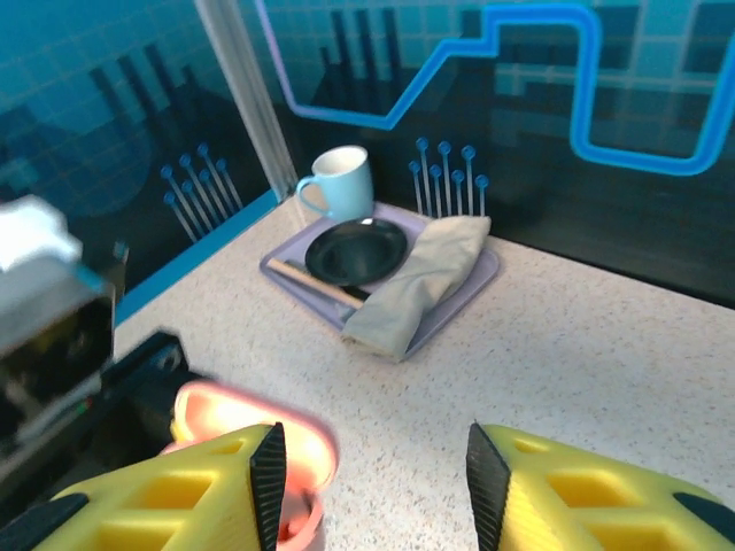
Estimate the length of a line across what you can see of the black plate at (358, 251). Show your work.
Actual size ~ 14.5 cm
Edges: (306, 260), (406, 245)
Size in the image = sqrt((406 - 306)**2 + (260 - 245)**2) = 101 px
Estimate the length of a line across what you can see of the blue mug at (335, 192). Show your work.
Actual size ~ 10.8 cm
Edges: (328, 152), (340, 221)
Size in the image = sqrt((340 - 328)**2 + (221 - 152)**2) = 70 px
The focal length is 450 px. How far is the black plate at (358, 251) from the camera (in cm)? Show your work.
Depth = focal length * actual size / size in the image = 450 * 14.5 / 101 = 64.6 cm
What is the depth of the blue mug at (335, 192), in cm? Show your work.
Depth = focal length * actual size / size in the image = 450 * 10.8 / 70 = 69.4 cm
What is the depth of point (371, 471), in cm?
43.2
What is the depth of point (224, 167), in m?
0.809
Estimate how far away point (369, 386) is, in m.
0.504
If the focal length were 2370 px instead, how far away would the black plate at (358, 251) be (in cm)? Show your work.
Depth = focal length * actual size / size in the image = 2370 * 14.5 / 101 = 340.2 cm
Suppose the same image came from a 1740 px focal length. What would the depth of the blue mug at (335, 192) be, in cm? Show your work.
Depth = focal length * actual size / size in the image = 1740 * 10.8 / 70 = 268.5 cm
